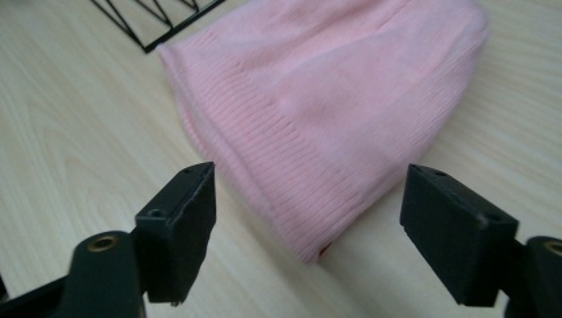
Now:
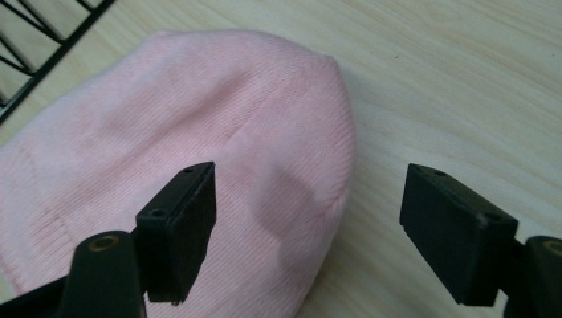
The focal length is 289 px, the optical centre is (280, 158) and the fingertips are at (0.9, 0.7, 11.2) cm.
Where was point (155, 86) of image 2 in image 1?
out of view
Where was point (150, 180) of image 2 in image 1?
[313, 55]
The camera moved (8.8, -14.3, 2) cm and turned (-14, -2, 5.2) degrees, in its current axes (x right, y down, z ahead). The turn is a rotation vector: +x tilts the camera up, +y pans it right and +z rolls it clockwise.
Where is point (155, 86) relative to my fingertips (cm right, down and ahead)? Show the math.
Match in image 1: out of view, so can't triangulate
Depth by eye ≈ 17.8 cm
Right of the camera = (x − centre x) × depth ÷ focal length = (155 − 280) × 17.8 ÷ 289 = -7.7 cm
Down from the camera = (y − centre y) × depth ÷ focal length = (86 − 158) × 17.8 ÷ 289 = -4.4 cm
Offset = (right, down, depth) − fingertips = (-7.7, -4.4, 17.8) − (0.9, 0.7, 11.2) = (-8.6, -5.1, 6.6) cm
Is that point where the fingertips would close? no
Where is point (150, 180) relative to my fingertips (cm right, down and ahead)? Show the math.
Match in image 1: (313, 55)
Lens distortion: small
With the camera's turn undone = (313, 55) rotated by (14, 2, -5.2) degrees = (314, -38)
Disparity in y = -38 − 180 = -218 px
Pixels from centre = -38 − 158 = -196 px
Depth = (focal length × move down − pixels from centre × move ahead) ÷ disparity = (289 × (-14.3) − (-196) × 2) ÷ (-218) = (-4132.7 − (-392)) ÷ (-218) = -3740.7 ÷ (-218) = 17.2 cm
Right of the camera = (x − centre x) × depth ÷ focal length = (150 − 280) × 17.2 ÷ 289 = -7.7 cm
Down from the camera = (y − centre y) × depth ÷ focal length = (180 − 158) × 17.2 ÷ 289 = 1.3 cm
Offset = (right, down, depth) − fingertips = (-7.7, 1.3, 17.2) − (0.9, 0.7, 11.2) = (-8.6, 0.6, 6.0) cm
Is that point where the fingertips would close? no
